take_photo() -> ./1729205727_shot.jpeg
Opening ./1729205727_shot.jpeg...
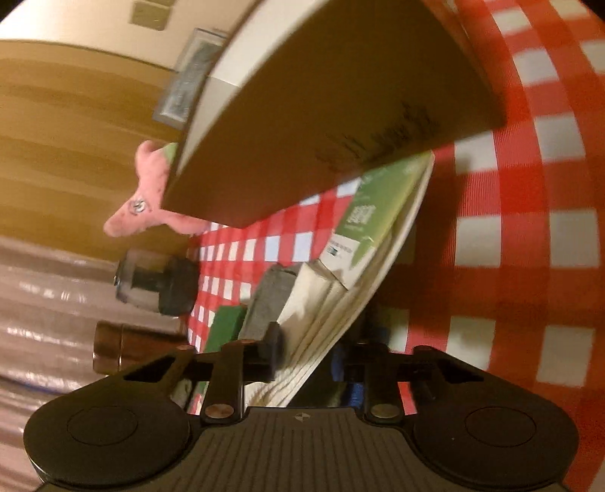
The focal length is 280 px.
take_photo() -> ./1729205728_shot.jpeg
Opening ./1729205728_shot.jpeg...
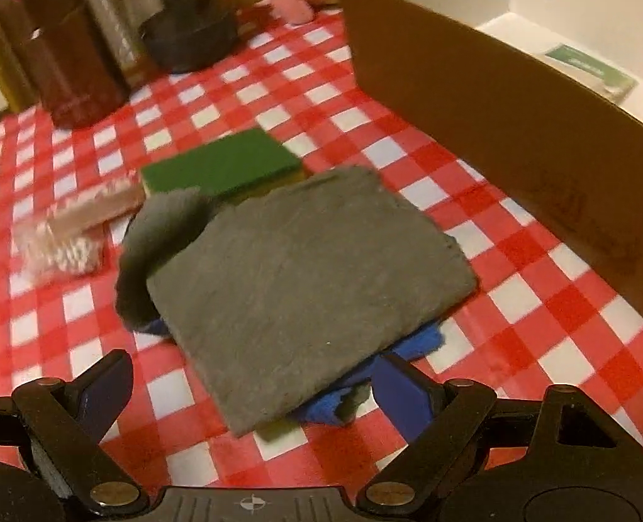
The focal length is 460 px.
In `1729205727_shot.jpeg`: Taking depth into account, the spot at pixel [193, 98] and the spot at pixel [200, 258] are 32.8 centimeters apart.
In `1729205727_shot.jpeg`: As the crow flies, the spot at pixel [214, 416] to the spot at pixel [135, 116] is 70.2 centimeters.
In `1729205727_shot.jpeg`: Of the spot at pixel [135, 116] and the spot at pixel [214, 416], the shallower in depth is the spot at pixel [214, 416].
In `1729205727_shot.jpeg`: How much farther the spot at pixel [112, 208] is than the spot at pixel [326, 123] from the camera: 36.7 centimeters.
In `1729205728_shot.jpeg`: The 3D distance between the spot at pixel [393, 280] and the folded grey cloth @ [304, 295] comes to 5.3 centimeters.
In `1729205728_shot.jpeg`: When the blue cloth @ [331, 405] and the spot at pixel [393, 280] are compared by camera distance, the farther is the spot at pixel [393, 280].
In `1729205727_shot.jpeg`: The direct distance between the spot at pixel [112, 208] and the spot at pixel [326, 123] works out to 56.1 centimeters.
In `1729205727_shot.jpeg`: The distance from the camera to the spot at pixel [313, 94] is 12.1 centimeters.
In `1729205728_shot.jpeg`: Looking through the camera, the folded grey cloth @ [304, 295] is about 26.8 centimeters away.
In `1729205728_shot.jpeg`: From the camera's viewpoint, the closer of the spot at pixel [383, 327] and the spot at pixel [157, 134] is the spot at pixel [383, 327].
